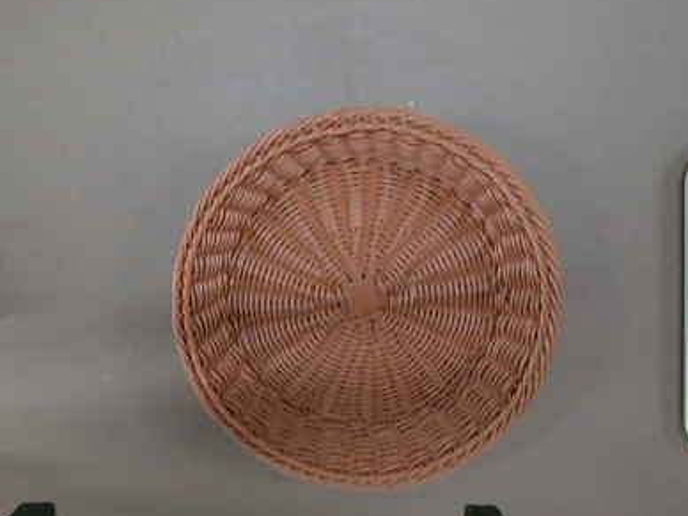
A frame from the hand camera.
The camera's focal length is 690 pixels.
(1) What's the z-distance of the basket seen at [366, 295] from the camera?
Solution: 0.56 metres
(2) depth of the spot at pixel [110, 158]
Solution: 0.55 metres
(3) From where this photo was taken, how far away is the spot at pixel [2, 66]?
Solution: 0.54 metres
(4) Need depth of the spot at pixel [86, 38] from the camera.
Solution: 0.54 metres
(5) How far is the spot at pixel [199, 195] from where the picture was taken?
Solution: 0.56 metres
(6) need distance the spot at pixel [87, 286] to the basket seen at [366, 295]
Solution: 0.23 metres
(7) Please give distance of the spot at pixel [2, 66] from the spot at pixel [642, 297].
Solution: 0.55 metres
